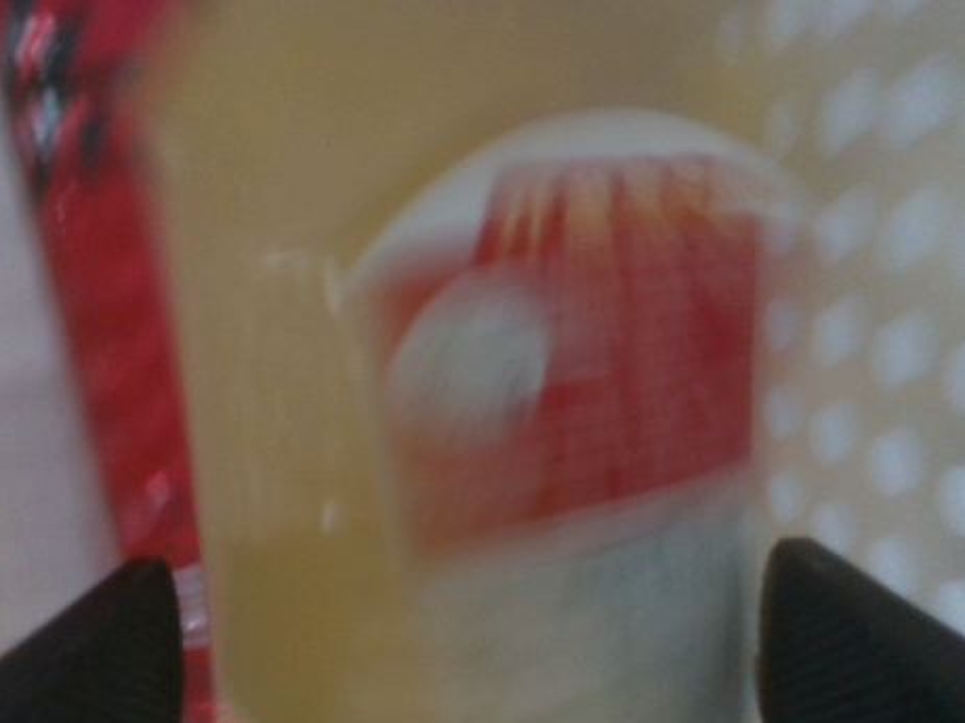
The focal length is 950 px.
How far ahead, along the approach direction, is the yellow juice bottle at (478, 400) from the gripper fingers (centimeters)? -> 8.4 centimeters
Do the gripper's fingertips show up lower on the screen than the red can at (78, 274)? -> yes
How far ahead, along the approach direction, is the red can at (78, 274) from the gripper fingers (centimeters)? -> 9.0 centimeters
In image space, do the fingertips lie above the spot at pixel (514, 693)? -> yes
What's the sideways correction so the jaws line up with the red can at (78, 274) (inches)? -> 3.0 inches to the left
